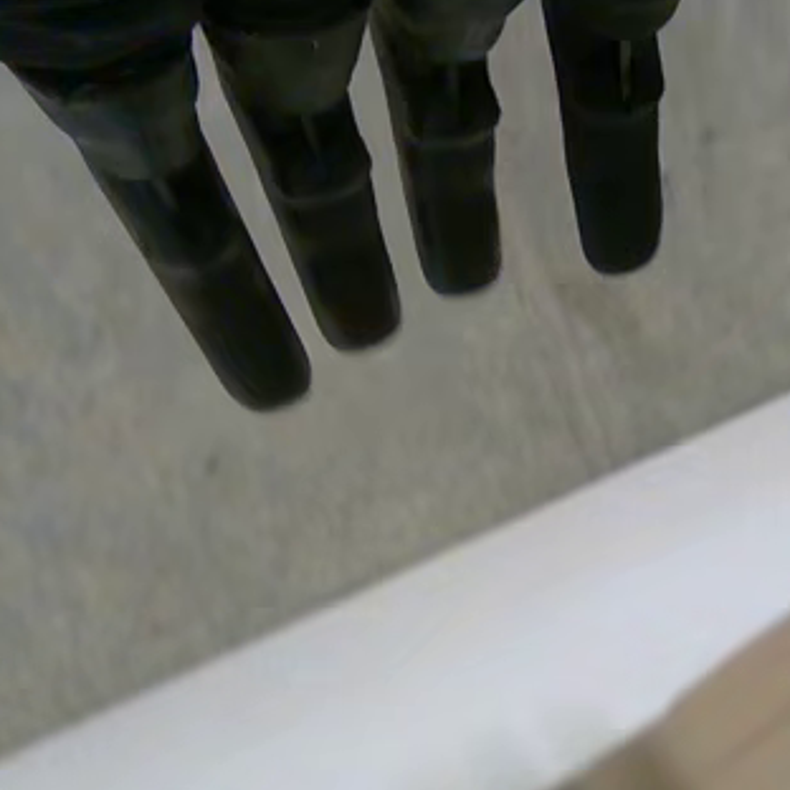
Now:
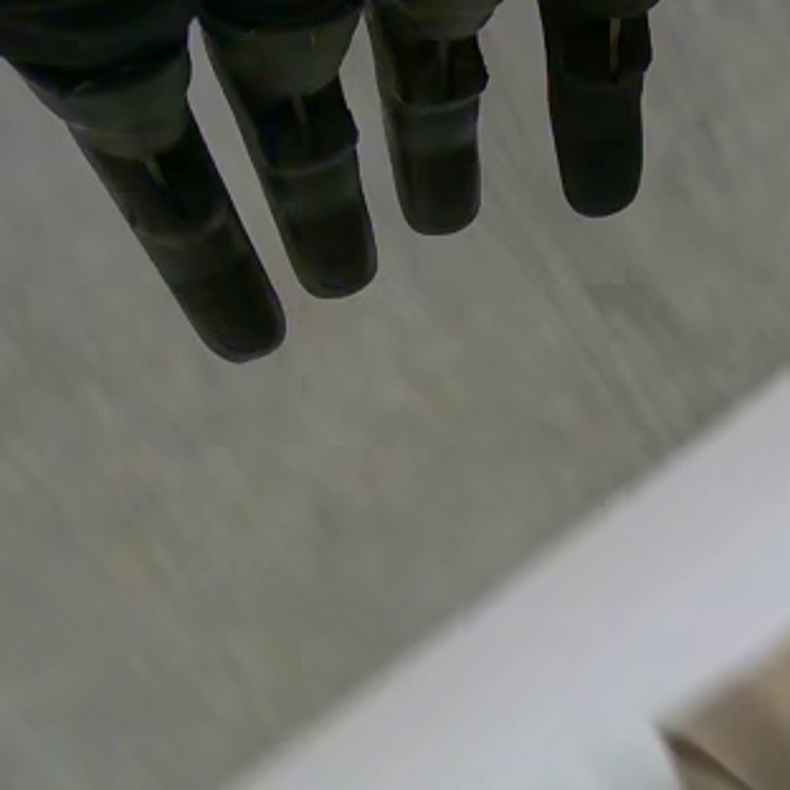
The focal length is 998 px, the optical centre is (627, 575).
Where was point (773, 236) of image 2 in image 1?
[756, 270]
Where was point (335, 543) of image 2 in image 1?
[222, 492]
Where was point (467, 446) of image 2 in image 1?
[389, 418]
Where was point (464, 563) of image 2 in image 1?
[362, 543]
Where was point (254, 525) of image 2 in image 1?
[134, 454]
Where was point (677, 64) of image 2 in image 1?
[688, 78]
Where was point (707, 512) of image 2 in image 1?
[632, 538]
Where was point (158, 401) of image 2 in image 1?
[51, 294]
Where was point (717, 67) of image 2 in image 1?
[732, 83]
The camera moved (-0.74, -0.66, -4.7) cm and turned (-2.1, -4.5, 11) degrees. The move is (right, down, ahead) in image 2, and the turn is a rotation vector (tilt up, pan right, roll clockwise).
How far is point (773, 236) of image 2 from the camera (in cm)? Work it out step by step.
Match in image 1: (756, 270)
Lens distortion: small
With the camera's turn undone = (756, 270) rotated by (2.1, 4.5, -11) degrees = (772, 199)
Parallax in y = 199 - 236 = -37 px
Pixels from centre = 199 - 575 = -376 px
Depth = (focal length × move down - pixels from centre × move ahead) / parallax = (998 × (-0.66) - (-376) × (-4.7)) / (-37) = (-658.68 - 1767.2) / (-37) = -2425.88 / (-37) = 65.6 cm
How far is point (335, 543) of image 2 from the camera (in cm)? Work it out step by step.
Match in image 1: (222, 492)
Lens distortion: small
With the camera's turn undone = (222, 492) rotated by (2.1, 4.5, -11) degrees = (298, 528)
Parallax in x = 298 - 335 = -37 px
Pixels from centre = 298 - 627 = -329 px
Depth = (focal length × move right - pixels from centre × move ahead) / parallax = (998 × (-0.74) - (-329) × (-4.7)) / (-37) = (-738.52 - 1546.3) / (-37) = -2284.82 / (-37) = 61.8 cm
